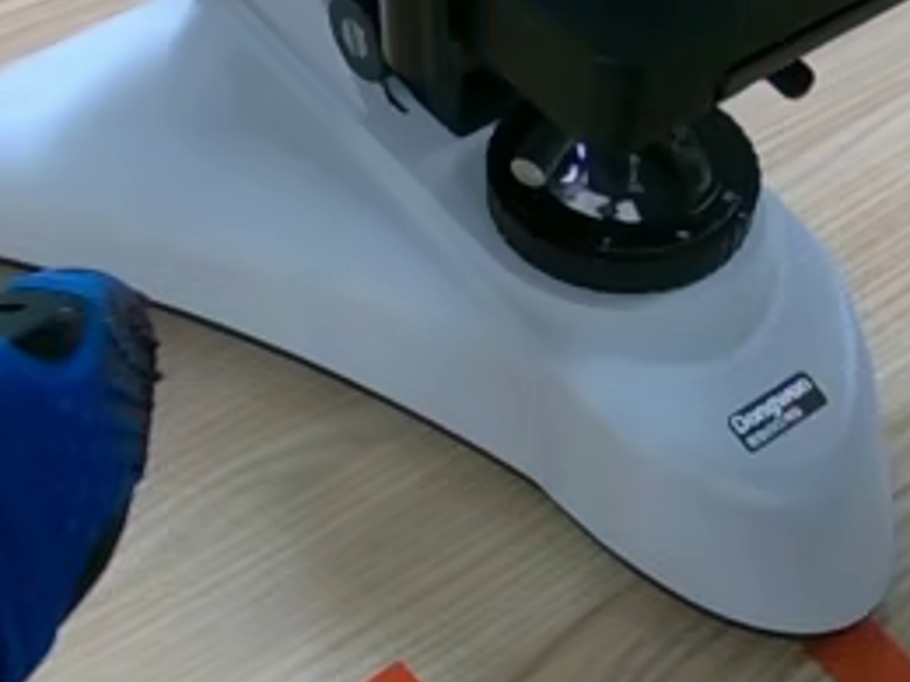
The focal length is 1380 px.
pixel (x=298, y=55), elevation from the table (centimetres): 8
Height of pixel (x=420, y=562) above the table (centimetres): 0
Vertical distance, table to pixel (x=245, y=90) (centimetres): 7
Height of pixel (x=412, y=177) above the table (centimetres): 7
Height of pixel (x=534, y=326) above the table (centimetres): 7
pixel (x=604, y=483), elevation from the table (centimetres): 4
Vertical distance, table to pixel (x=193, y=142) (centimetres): 6
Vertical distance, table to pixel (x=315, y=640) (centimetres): 0
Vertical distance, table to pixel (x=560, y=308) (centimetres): 7
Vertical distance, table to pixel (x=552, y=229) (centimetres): 9
